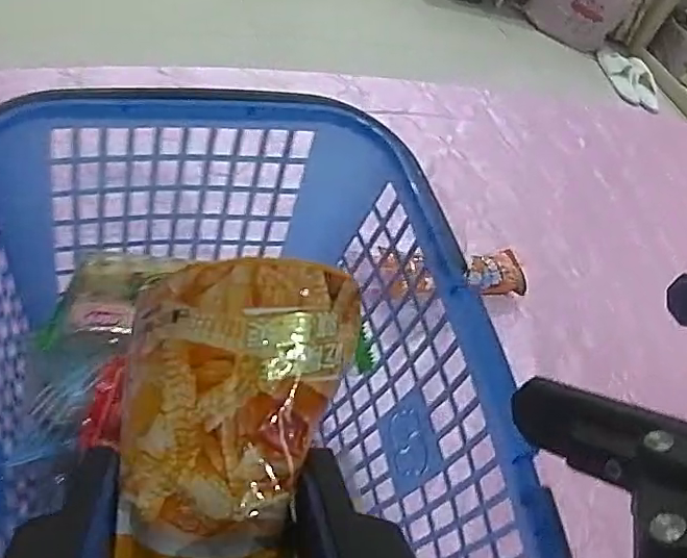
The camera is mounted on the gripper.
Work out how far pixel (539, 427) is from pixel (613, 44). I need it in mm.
I'd say 2114 mm.
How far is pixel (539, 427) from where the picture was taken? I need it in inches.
6.0 in or so.
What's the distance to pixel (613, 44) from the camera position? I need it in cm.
Roughly 190.0 cm.
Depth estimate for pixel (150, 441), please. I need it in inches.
Around 4.2 in.
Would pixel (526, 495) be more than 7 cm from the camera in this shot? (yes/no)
Yes
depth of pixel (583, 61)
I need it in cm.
Approximately 178.5 cm.
